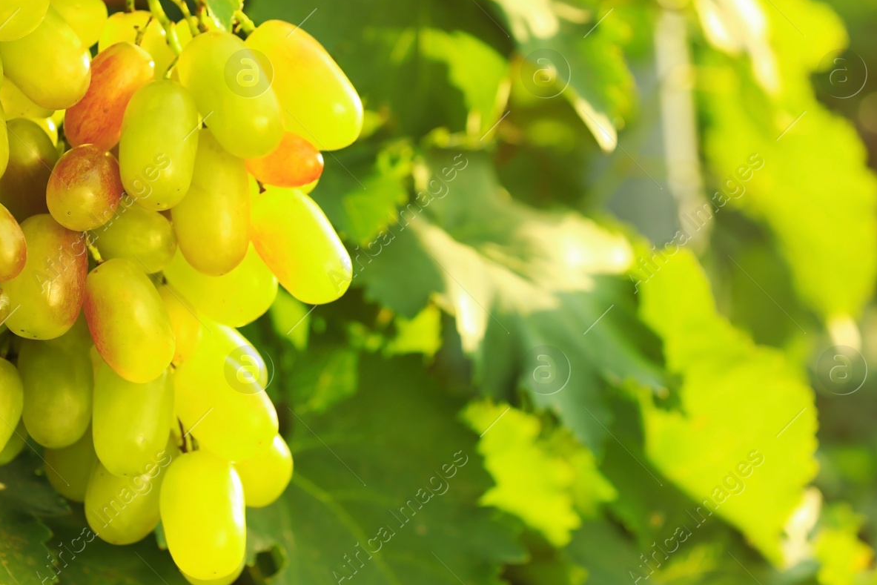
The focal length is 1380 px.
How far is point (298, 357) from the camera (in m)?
0.344
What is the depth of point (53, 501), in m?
0.276
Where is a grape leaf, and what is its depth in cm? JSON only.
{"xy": [727, 411], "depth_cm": 40.4}
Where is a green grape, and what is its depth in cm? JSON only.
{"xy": [213, 210], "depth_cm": 24.9}
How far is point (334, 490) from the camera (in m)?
0.331
